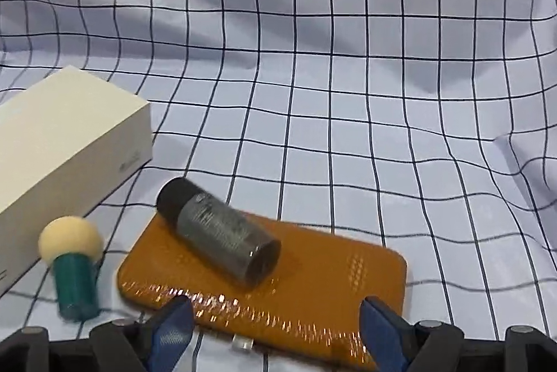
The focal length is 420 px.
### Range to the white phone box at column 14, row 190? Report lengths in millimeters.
Depth: 201 millimeters.

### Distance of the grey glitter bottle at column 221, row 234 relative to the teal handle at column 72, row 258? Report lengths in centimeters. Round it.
Estimated: 9 centimeters.

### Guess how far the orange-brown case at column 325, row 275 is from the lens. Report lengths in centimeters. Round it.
About 22 centimeters.

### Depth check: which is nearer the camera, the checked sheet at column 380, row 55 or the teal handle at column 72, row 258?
It's the teal handle.

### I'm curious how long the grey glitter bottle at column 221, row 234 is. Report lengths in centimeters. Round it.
Roughly 7 centimeters.

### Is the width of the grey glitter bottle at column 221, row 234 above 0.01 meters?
yes

